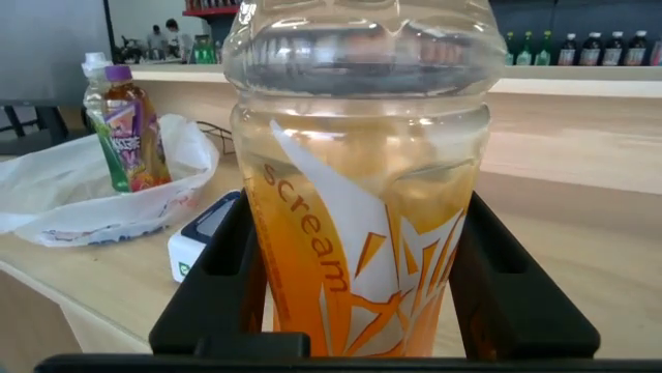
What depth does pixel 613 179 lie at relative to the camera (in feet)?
1.628

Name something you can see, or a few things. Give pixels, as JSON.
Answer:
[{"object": "bottle", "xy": [361, 207]}]

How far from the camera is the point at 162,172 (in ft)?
1.689

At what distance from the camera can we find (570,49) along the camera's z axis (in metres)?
1.594

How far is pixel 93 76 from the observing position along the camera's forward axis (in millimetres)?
492

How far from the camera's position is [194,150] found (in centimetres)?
52.1

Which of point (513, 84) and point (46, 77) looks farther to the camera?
point (46, 77)

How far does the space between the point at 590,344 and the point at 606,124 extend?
538mm

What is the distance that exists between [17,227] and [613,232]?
2.436 ft

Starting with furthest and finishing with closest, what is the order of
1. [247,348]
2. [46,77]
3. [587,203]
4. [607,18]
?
[607,18] > [46,77] > [587,203] > [247,348]

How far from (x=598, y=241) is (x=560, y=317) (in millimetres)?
426

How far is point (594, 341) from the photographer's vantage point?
6.4cm

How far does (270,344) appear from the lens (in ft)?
0.207

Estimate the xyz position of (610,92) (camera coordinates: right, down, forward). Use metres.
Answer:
(0.321, -0.107, 0.389)

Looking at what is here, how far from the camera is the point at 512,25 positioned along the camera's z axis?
5.825 feet

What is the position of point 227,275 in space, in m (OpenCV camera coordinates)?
(-0.026, 0.023, 0.085)

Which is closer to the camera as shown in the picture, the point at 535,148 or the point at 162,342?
the point at 162,342

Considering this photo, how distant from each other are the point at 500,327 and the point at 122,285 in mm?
433
